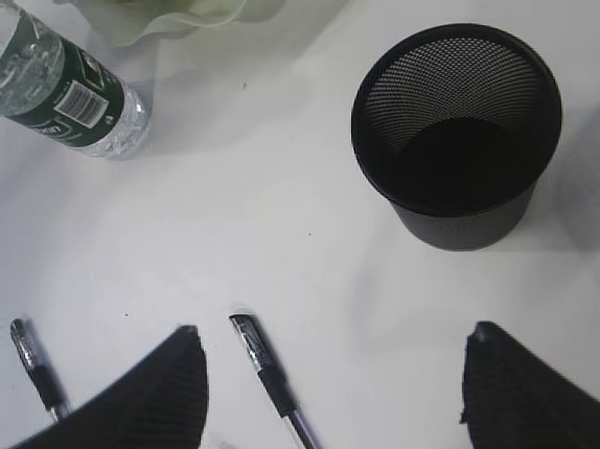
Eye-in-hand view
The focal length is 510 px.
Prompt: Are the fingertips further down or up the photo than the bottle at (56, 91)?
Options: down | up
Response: down

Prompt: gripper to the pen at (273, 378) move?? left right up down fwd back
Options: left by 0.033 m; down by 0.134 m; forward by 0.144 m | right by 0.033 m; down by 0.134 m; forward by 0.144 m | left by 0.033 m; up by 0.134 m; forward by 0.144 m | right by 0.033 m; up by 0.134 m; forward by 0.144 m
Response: left by 0.033 m; down by 0.134 m; forward by 0.144 m

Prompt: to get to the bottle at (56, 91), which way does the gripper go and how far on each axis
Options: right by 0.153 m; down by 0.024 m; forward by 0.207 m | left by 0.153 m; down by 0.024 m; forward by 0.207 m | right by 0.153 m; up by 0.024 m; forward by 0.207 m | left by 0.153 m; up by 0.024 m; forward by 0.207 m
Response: left by 0.153 m; up by 0.024 m; forward by 0.207 m

